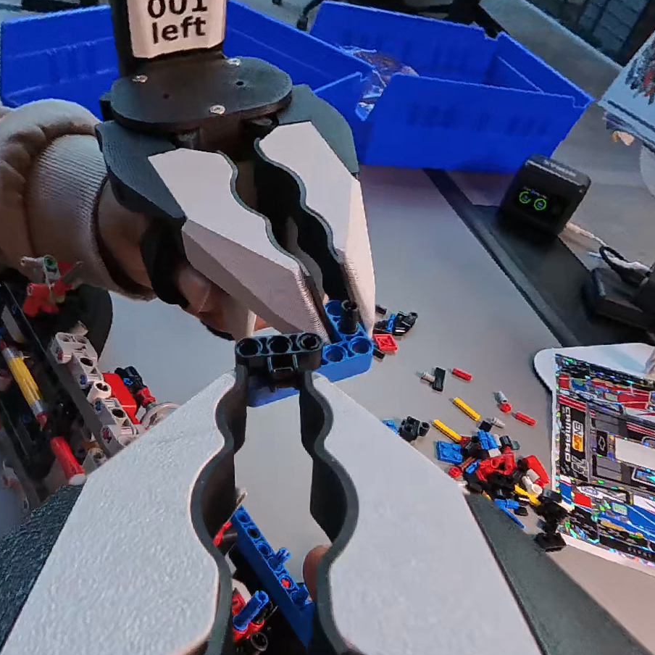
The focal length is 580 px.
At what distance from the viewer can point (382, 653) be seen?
0.064 meters

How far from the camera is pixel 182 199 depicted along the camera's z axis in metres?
0.199

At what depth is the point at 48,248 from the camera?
29.6 centimetres

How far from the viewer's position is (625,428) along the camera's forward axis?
0.470m

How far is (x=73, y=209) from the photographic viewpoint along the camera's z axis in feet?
0.925

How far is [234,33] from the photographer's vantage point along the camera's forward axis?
71.1cm
